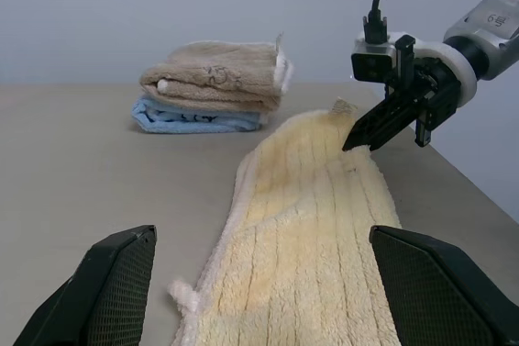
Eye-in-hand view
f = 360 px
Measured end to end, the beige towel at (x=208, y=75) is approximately 0.154 meters.
